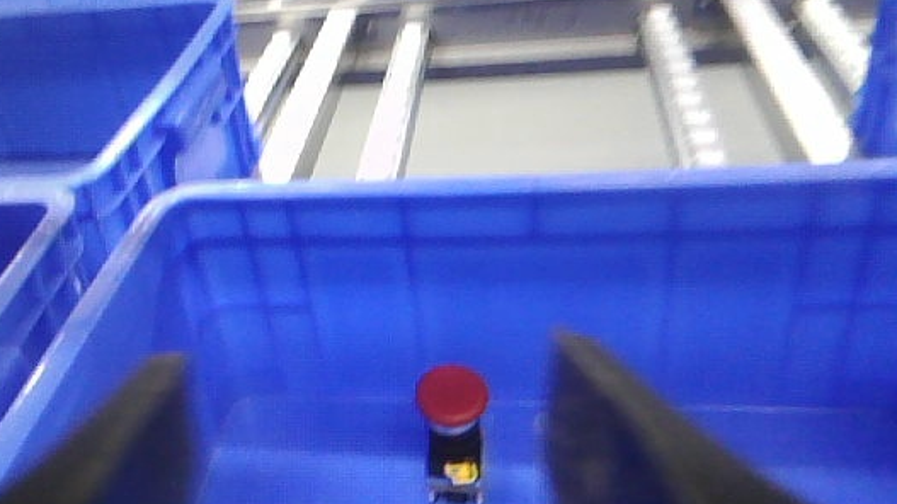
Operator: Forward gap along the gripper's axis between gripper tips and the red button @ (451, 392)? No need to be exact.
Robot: 0.26 metres.
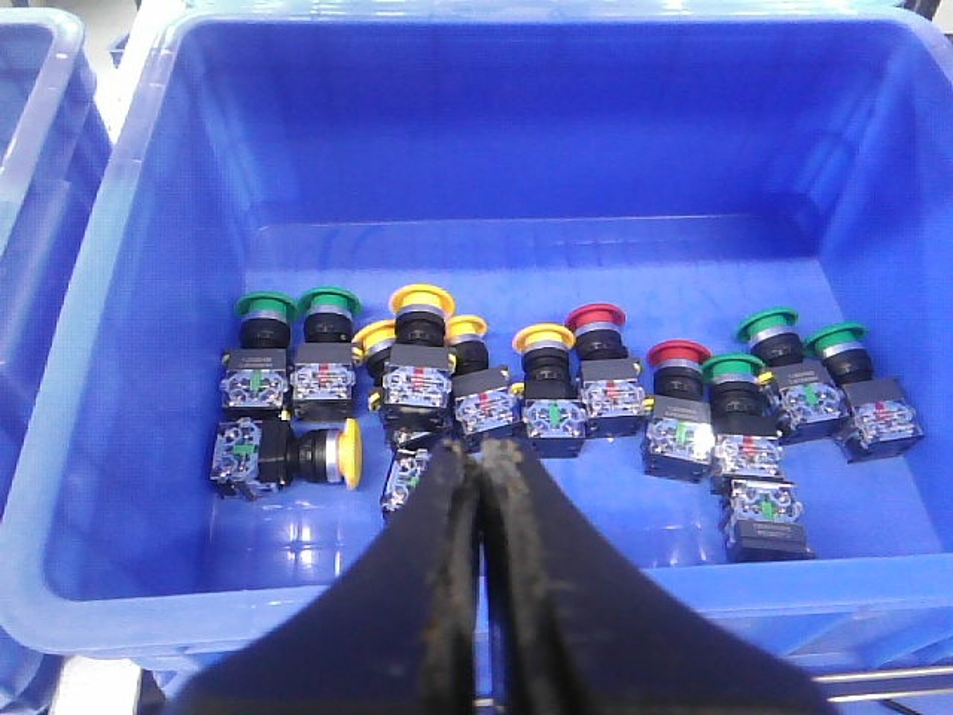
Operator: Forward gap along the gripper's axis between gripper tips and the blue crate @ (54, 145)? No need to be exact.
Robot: 0.26 metres.
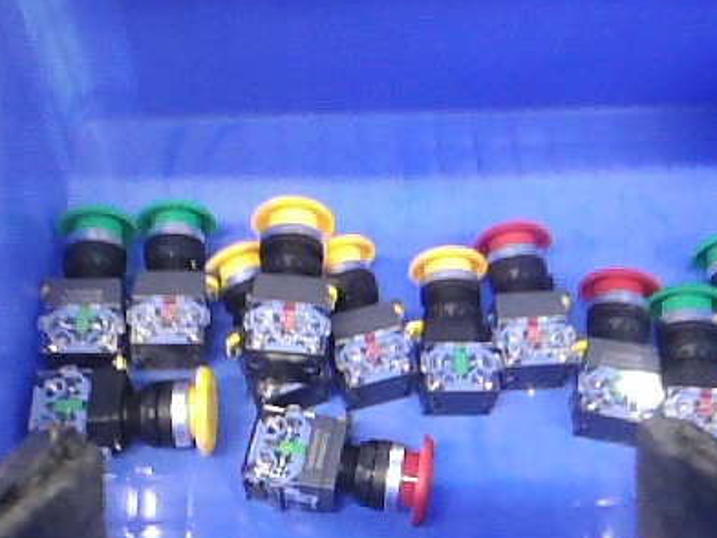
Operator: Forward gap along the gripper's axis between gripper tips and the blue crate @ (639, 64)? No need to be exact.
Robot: 0.40 metres.
